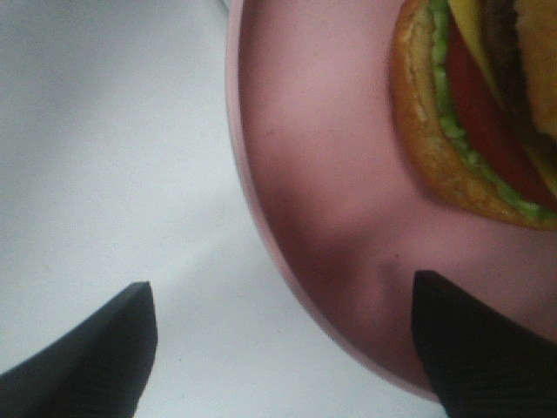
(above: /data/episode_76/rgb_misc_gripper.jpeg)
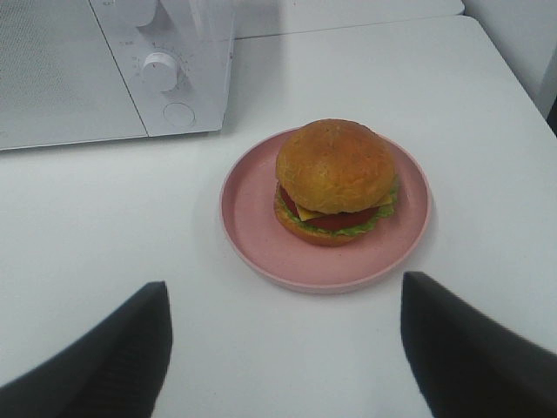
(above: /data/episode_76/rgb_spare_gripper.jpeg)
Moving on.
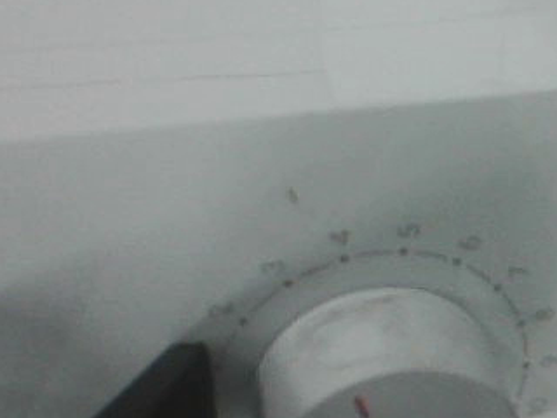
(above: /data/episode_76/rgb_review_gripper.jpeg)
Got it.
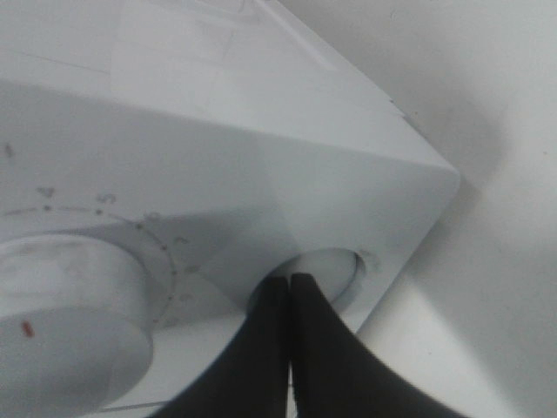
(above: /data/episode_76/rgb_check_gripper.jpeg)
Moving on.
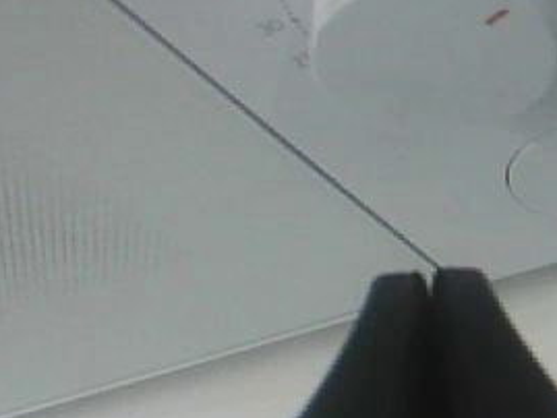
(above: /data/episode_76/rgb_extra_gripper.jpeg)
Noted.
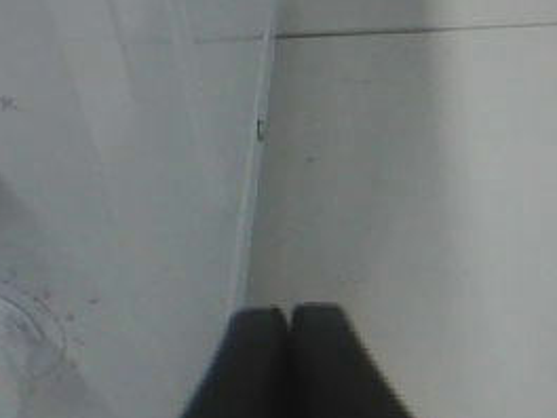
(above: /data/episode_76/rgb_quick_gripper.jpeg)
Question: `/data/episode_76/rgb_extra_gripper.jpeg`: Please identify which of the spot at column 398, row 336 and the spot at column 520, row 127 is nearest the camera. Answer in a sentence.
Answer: The nearer to the camera, of the spot at column 398, row 336 and the spot at column 520, row 127, is the spot at column 398, row 336.

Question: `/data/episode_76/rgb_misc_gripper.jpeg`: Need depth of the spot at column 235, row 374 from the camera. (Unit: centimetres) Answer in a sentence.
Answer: The spot at column 235, row 374 is at a depth of 21.3 cm.

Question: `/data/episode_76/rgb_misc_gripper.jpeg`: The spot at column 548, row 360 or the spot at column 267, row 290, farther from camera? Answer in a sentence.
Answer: Of the spot at column 548, row 360 and the spot at column 267, row 290, the one sitting further away is the spot at column 267, row 290.

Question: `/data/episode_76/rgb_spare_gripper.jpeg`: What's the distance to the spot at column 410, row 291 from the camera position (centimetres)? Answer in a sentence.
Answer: Seen from the camera, the spot at column 410, row 291 lies at a depth of 11.0 cm.

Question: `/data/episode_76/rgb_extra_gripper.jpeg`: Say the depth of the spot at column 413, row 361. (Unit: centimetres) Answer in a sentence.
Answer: The spot at column 413, row 361 lies at roughly 9.7 cm from the camera.

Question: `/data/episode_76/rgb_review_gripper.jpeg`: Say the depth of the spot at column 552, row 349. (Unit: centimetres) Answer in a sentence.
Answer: The camera depth at the spot at column 552, row 349 is 13.1 cm.

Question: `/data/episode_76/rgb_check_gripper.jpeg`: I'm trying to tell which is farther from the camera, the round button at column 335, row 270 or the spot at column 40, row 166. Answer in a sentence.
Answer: Of the round button at column 335, row 270 and the spot at column 40, row 166, the one farther from the camera is the round button at column 335, row 270.

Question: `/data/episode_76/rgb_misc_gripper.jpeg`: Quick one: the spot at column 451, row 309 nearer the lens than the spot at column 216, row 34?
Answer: Yes.

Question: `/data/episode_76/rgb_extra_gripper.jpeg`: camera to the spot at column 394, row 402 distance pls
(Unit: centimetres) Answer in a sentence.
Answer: Seen from the camera, the spot at column 394, row 402 lies at a depth of 9.0 cm.

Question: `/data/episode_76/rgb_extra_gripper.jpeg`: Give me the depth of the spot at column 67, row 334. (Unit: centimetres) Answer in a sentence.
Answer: The spot at column 67, row 334 lies at roughly 26.8 cm from the camera.

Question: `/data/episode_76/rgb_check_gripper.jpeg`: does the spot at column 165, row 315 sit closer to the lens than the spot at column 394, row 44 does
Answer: Yes.

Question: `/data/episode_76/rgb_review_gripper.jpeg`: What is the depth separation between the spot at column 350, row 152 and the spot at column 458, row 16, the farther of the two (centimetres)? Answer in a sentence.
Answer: Along the viewing axis, the spot at column 458, row 16 lies beyond the spot at column 350, row 152 by 2.5 cm.

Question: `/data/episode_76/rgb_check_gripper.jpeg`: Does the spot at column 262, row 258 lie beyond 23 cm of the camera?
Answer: No.

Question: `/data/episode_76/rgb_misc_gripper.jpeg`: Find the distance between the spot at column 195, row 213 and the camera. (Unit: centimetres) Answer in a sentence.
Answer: From where the picture was taken, the spot at column 195, row 213 is about 20.8 cm away.

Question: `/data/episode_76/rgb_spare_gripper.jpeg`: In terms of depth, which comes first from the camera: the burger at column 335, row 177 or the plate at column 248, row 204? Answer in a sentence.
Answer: Between the burger at column 335, row 177 and the plate at column 248, row 204, the one more in the foreground is the burger.

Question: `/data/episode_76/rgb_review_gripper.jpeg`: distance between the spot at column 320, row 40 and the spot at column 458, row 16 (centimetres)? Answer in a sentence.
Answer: Between the spot at column 320, row 40 and the spot at column 458, row 16, the distance is 2.5 cm.

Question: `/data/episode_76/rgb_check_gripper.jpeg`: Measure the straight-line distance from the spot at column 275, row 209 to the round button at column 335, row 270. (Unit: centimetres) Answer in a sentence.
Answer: In the real scene, the spot at column 275, row 209 and the round button at column 335, row 270 are separated by 3.3 cm, point to point.

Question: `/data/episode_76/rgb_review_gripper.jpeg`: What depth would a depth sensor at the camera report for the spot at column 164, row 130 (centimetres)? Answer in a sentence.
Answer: The distance from the camera to the spot at column 164, row 130 is 11.0 cm.

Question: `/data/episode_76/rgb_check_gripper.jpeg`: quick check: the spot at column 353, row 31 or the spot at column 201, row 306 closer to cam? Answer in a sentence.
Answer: Comparing the spot at column 353, row 31 with the spot at column 201, row 306, the nearer to the camera is the spot at column 201, row 306.

